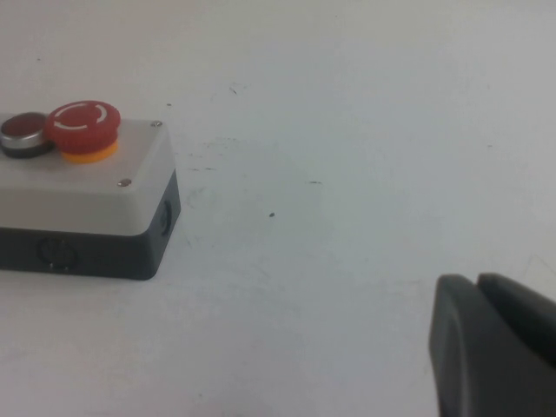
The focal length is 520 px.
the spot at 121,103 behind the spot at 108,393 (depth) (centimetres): 22.1
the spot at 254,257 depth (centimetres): 31.6
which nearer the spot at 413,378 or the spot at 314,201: spot at 413,378
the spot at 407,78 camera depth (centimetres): 50.0
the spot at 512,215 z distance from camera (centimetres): 34.4
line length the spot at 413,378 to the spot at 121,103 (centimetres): 34.5
